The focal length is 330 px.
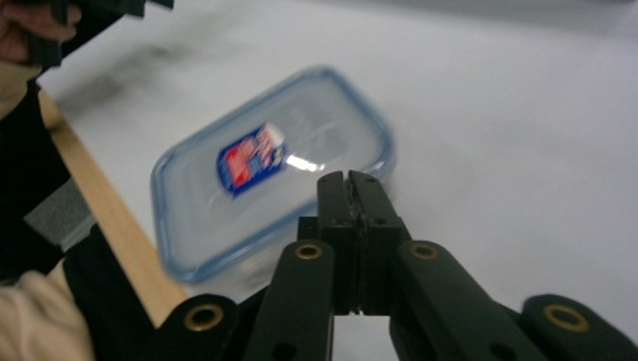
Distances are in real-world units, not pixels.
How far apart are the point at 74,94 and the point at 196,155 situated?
32.9cm

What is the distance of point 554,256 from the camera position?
147 millimetres

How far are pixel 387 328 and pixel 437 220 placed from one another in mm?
61

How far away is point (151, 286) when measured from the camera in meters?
0.229

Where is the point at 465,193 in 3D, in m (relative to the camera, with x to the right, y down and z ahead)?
(0.079, 0.007, 0.176)

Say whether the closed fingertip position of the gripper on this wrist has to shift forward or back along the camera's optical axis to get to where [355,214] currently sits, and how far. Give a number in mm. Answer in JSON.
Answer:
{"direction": "back", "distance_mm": 26}

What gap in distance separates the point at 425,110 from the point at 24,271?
1.584ft

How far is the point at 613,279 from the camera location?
13.6 centimetres

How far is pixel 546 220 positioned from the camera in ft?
0.511

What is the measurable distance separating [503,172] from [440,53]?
0.360ft

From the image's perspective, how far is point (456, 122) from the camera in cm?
20.2

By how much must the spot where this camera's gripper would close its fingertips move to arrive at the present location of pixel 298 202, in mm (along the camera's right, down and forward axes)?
(-17, 3, 30)

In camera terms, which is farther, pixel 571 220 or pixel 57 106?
pixel 57 106

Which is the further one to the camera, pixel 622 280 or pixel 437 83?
pixel 437 83

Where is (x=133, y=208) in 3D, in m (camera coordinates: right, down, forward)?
(-0.147, 0.022, 0.259)

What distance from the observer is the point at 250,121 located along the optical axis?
7.33 inches

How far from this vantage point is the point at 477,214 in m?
0.168

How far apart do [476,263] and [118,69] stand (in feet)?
1.443

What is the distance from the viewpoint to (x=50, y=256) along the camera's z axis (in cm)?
42.8

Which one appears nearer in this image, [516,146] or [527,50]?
[516,146]

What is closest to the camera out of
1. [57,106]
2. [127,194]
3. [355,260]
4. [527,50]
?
[355,260]

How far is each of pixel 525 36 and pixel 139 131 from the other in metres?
0.331

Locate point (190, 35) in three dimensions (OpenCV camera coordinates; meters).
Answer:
(-0.152, -0.172, 0.387)

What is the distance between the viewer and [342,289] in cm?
7.8

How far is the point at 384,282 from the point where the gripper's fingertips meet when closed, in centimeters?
4.0

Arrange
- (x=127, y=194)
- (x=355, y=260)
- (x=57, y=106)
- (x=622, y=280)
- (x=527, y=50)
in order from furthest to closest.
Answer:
(x=57, y=106) > (x=127, y=194) > (x=527, y=50) > (x=622, y=280) > (x=355, y=260)

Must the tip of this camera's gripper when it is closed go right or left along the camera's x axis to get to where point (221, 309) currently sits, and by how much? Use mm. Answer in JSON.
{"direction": "left", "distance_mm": 26}
